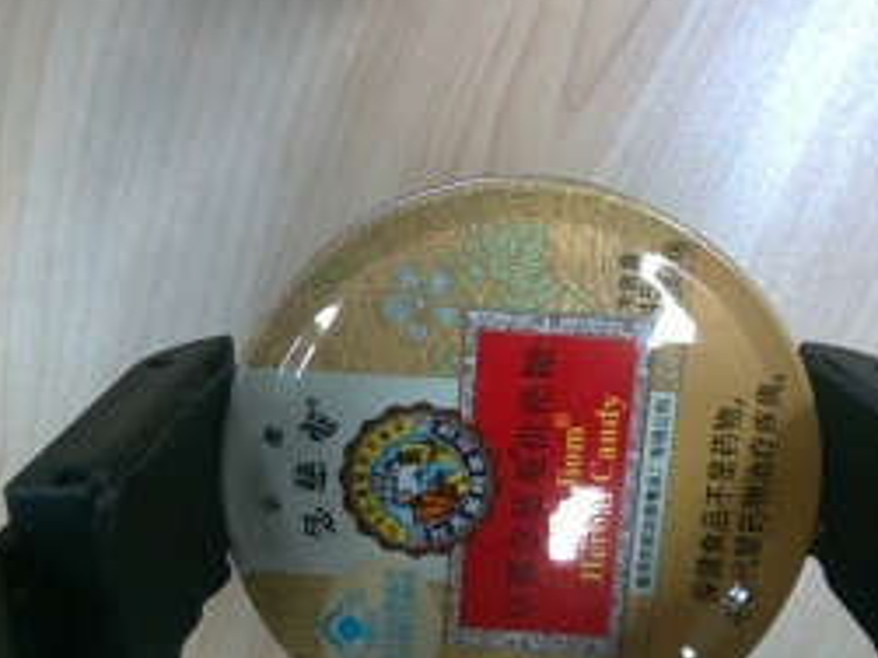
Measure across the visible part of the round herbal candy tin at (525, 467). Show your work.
Physical size ≈ 6.8 cm
Edges: (225, 467), (816, 467)
Apparent size = 816 − 225 = 591 px
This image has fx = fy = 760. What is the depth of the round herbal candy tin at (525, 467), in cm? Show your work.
Depth = focal length × physical size ÷ apparent size = 760 × 6.8 ÷ 591 = 8.7 cm
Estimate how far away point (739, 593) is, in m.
0.09
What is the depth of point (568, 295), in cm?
8.2
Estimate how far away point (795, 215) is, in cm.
15.4
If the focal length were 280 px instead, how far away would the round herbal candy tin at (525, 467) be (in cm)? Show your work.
Depth = focal length × physical size ÷ apparent size = 280 × 6.8 ÷ 591 = 3.2 cm
